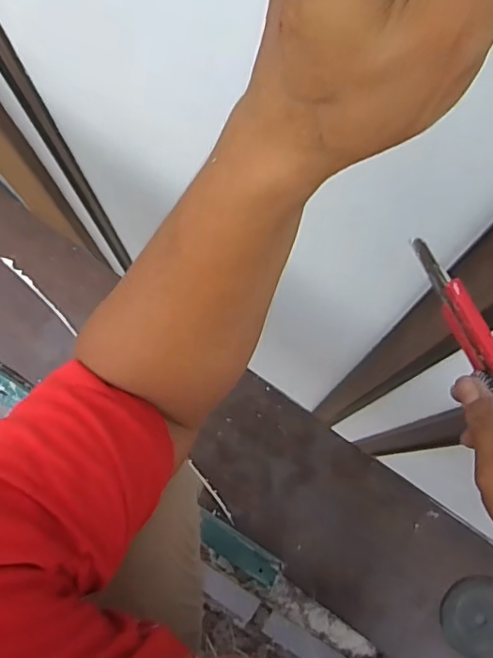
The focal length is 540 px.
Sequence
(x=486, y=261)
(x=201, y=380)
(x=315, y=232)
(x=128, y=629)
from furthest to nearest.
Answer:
1. (x=315, y=232)
2. (x=486, y=261)
3. (x=201, y=380)
4. (x=128, y=629)

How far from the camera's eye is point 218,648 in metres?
0.69

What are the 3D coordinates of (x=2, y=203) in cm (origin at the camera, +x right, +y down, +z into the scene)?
(-36.6, -18.7, 82.5)

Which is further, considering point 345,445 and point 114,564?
point 345,445

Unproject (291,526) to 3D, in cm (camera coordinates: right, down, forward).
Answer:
(6.2, 27.3, 72.8)

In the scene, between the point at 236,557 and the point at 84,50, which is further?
the point at 84,50

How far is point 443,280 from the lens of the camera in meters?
0.34

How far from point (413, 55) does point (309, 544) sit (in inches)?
26.87

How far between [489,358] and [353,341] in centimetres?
72.8

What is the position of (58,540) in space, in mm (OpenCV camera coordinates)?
(-89, 101, 253)

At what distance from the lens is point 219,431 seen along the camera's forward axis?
29.51 inches

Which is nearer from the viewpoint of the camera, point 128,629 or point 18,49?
point 128,629

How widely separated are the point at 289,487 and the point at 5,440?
1.700 ft

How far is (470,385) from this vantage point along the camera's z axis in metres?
0.33

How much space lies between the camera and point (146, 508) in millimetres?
316

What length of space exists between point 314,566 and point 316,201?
56.9cm

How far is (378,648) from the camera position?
686mm

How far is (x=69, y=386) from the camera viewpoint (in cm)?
31.6

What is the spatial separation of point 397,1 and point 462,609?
30.28 inches

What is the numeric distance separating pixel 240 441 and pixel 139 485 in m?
0.46

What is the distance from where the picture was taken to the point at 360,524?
72.0 cm

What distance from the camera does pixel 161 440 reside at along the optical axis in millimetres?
331

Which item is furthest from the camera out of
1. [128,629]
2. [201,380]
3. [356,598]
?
[356,598]
